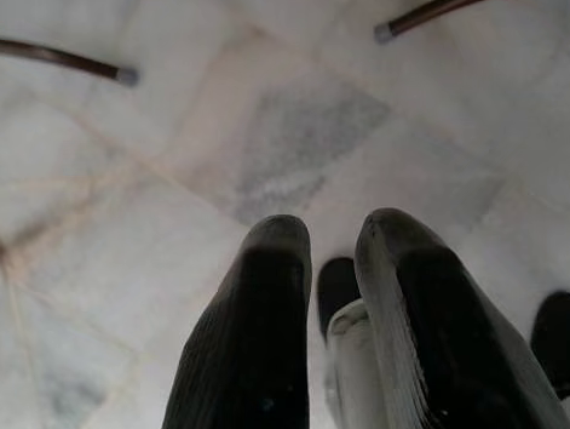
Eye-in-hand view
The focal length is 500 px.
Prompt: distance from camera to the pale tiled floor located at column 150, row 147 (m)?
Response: around 0.69 m

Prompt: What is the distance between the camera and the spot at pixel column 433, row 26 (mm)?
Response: around 660 mm

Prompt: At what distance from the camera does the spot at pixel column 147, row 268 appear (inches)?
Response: around 27 in

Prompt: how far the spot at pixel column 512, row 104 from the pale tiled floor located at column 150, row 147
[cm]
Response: around 49 cm

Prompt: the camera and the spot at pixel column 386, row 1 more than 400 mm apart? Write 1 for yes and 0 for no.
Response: 1

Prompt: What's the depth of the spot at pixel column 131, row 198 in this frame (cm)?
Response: around 69 cm

